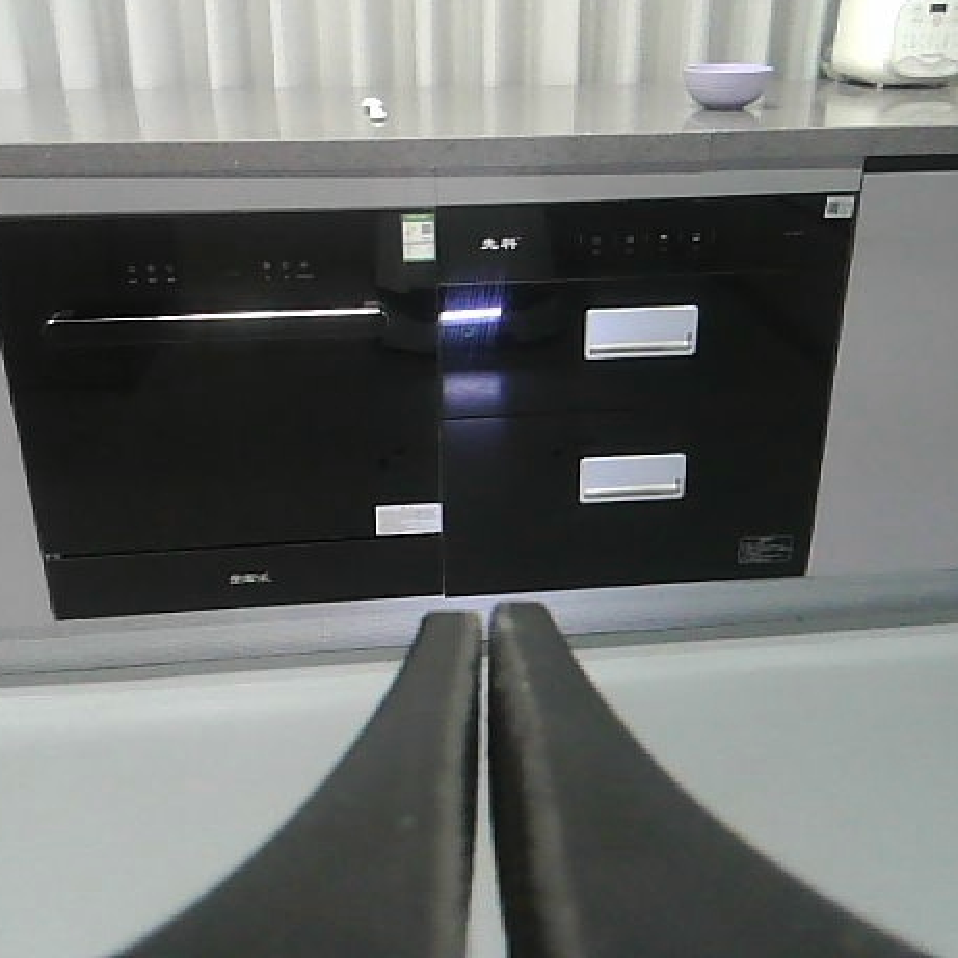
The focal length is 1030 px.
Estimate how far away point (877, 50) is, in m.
1.781
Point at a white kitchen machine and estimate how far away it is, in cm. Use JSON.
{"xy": [905, 32], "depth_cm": 174.5}
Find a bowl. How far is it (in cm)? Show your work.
Location: (720, 86)
Edges: (686, 86), (763, 86)
Span in pixels = 763 − 686 = 77 px
True span ≈ 11.0 cm
Distance = focal length × true span / span in pixels = 1030 × 11.0 / 77 = 147.1 cm
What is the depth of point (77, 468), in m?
1.461
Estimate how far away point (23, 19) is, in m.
1.832
